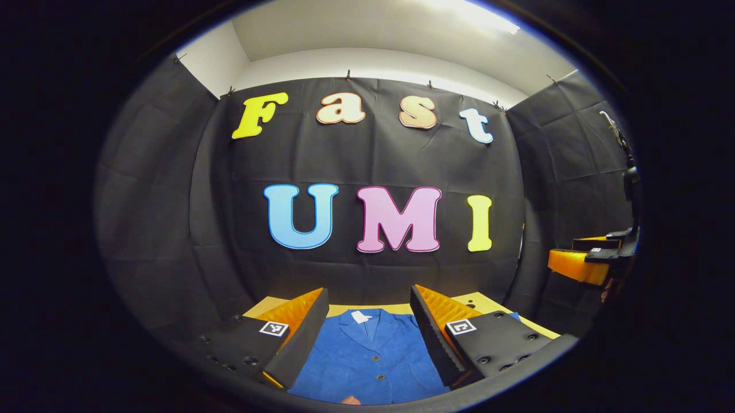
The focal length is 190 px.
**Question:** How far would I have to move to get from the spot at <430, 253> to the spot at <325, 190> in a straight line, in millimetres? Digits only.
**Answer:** 573

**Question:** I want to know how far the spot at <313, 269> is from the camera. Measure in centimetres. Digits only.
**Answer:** 77.7

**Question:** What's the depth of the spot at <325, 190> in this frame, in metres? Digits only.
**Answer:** 0.780

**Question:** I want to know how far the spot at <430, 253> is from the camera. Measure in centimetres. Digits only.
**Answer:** 79.4

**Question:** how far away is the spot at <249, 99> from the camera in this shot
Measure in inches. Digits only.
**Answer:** 29.8

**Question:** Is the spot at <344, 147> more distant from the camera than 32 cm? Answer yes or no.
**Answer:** Yes

